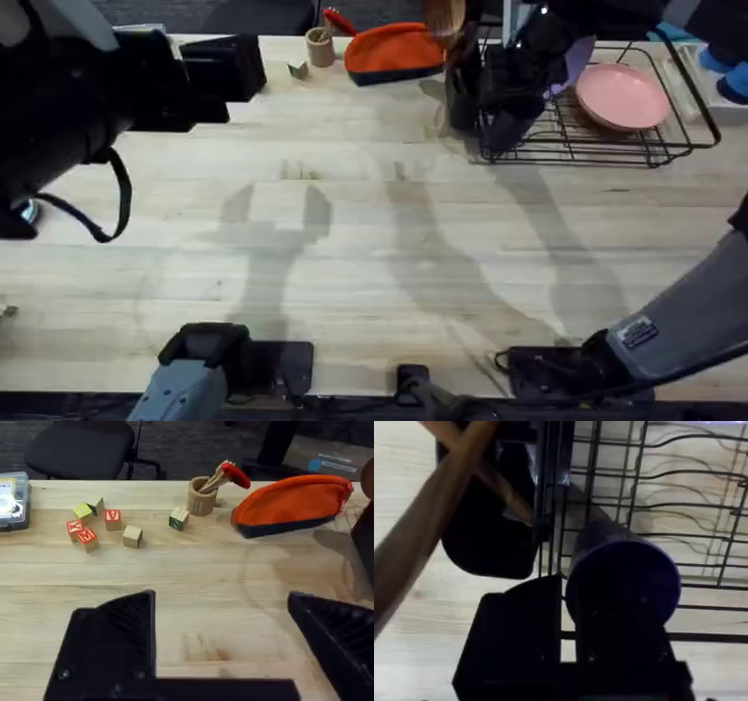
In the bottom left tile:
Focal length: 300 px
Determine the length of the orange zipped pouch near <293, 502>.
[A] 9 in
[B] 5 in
[A] 9 in
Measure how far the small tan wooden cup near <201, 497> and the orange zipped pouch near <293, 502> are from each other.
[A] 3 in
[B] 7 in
[B] 7 in
